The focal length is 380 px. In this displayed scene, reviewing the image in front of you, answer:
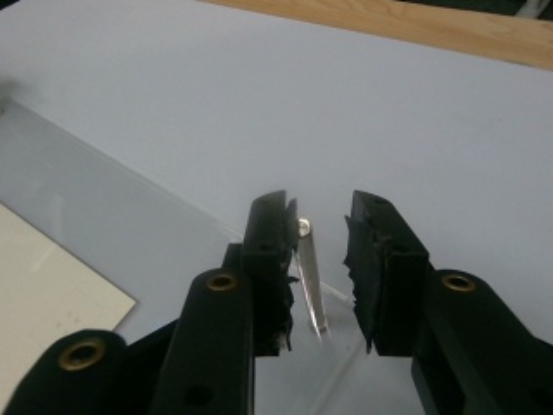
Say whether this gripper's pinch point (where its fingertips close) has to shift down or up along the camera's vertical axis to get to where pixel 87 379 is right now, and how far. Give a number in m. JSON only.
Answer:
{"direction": "down", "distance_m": 0.019}

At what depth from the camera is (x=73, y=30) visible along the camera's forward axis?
1.257 ft

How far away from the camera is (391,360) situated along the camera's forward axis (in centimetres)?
13.8

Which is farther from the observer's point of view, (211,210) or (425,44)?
(425,44)

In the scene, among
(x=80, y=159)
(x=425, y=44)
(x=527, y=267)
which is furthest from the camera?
(x=425, y=44)

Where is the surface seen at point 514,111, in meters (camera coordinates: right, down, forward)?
(0.131, -0.053, 0.204)

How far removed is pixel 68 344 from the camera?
0.063 metres

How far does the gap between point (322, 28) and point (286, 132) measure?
0.399 ft

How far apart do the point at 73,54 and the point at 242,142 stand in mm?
230

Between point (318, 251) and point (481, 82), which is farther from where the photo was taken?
point (481, 82)

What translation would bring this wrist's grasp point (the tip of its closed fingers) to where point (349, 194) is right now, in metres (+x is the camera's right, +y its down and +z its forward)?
(0.027, -0.013, 0.078)

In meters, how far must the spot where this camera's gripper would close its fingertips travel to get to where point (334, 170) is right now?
0.095

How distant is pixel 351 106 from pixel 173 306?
0.507 feet

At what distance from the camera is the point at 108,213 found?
21.2cm

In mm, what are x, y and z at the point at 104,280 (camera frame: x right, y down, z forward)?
(-84, 36, 184)

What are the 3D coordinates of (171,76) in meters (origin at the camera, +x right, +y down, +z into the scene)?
(-0.081, -0.101, 0.291)

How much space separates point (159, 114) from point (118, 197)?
7.5cm

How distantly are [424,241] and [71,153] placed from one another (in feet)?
0.747

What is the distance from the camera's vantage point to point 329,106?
235mm

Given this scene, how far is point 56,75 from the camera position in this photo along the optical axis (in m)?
0.328

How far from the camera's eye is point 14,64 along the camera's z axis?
35.8 cm

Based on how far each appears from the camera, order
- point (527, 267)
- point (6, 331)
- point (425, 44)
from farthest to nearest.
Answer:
point (425, 44), point (6, 331), point (527, 267)

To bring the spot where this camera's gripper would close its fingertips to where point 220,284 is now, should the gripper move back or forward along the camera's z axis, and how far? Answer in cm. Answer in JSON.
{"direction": "back", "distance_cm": 3.5}

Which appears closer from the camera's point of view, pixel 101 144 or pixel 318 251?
pixel 318 251

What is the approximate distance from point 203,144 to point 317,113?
0.073 meters

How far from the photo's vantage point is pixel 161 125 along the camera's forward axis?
255 mm

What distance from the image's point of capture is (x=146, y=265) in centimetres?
18.5
